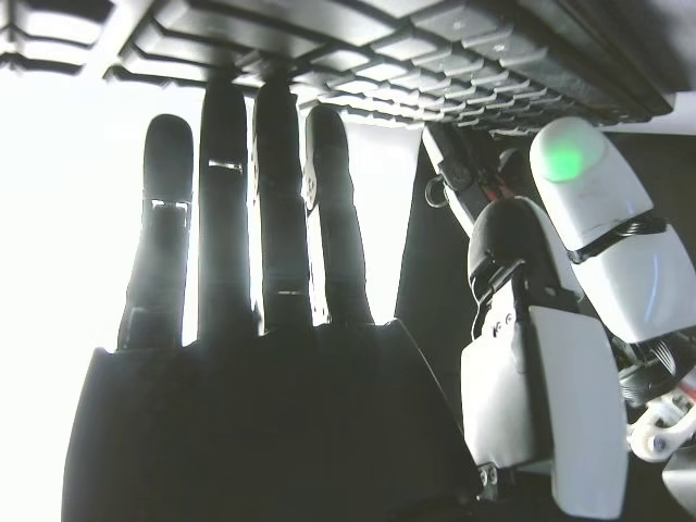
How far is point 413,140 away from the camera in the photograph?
47.4 cm

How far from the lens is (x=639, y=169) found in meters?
0.449

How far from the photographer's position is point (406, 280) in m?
0.516
